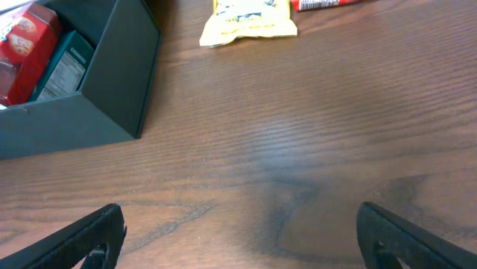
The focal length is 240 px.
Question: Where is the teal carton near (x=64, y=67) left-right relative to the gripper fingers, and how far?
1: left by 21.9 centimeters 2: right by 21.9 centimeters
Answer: 1

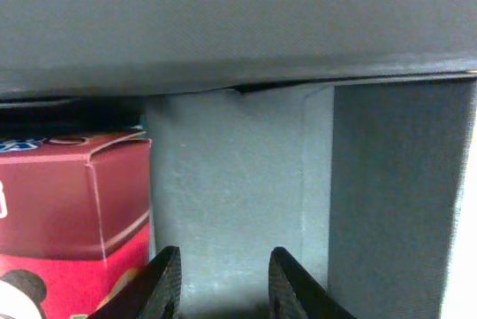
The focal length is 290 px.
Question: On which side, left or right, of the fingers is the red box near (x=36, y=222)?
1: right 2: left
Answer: 2

